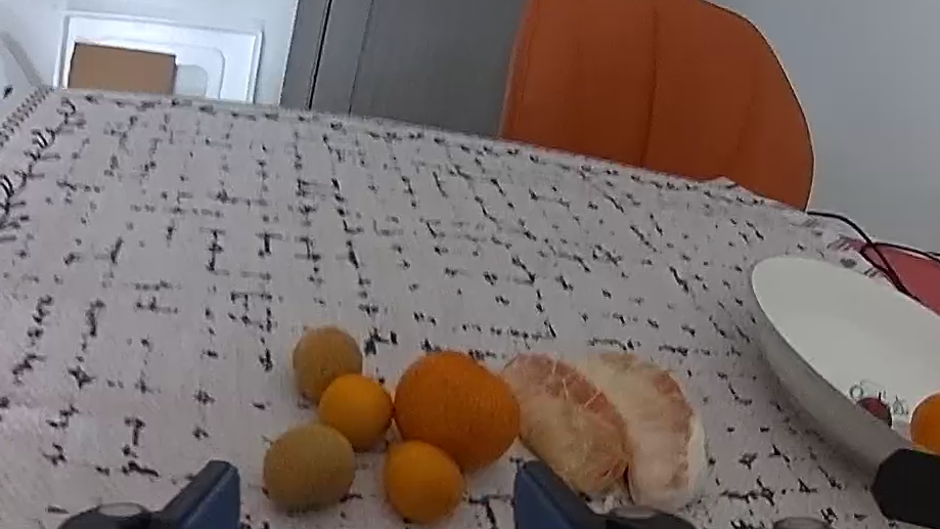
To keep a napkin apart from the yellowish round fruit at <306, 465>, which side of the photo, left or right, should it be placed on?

Right.

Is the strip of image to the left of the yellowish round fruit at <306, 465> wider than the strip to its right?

No.

